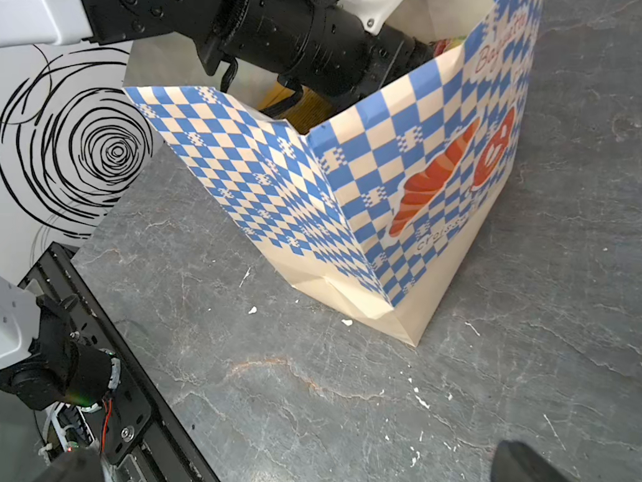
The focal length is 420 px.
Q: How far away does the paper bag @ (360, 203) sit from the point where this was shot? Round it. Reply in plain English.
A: The paper bag @ (360, 203) appears at a camera distance of 0.21m.
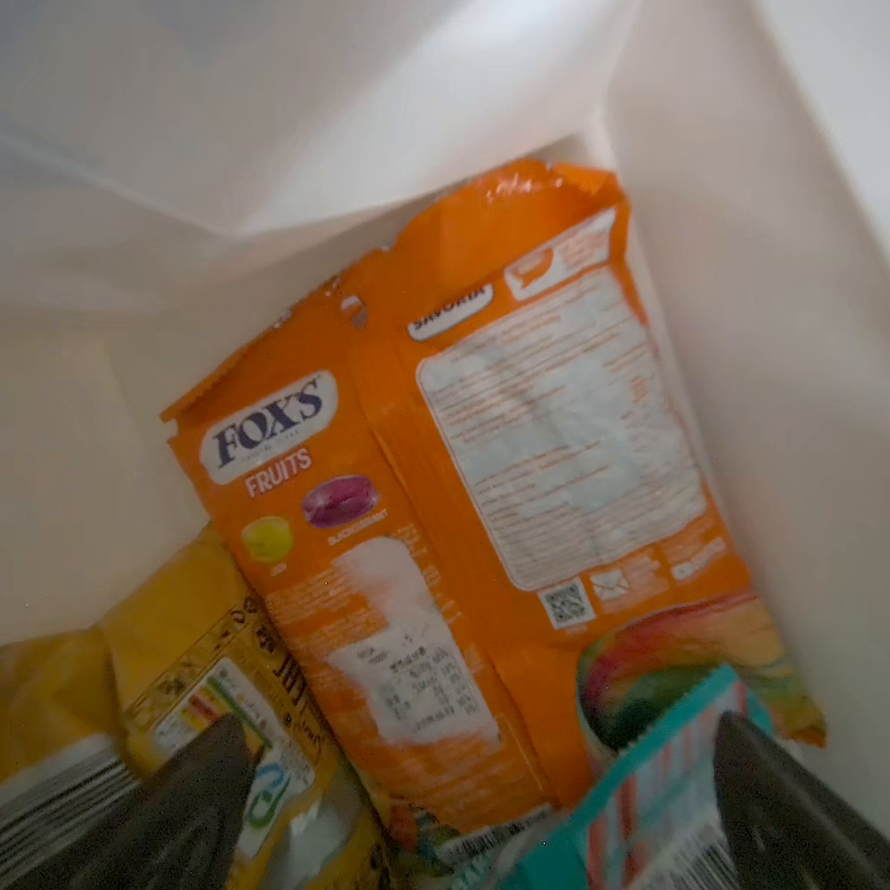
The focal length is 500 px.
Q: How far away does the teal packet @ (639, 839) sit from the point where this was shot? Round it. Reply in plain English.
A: The teal packet @ (639, 839) appears at a camera distance of 0.11m.
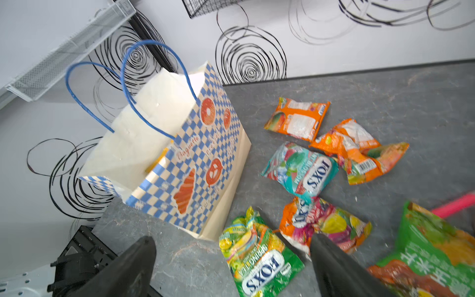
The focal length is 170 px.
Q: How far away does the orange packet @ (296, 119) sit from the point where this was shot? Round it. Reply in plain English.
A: The orange packet @ (296, 119) appears at a camera distance of 0.47m.
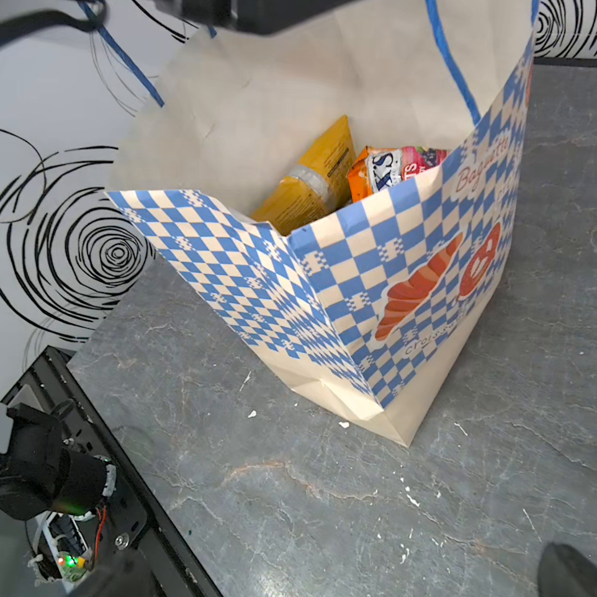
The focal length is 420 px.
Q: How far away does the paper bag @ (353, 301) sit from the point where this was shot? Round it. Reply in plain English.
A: The paper bag @ (353, 301) appears at a camera distance of 0.21m.
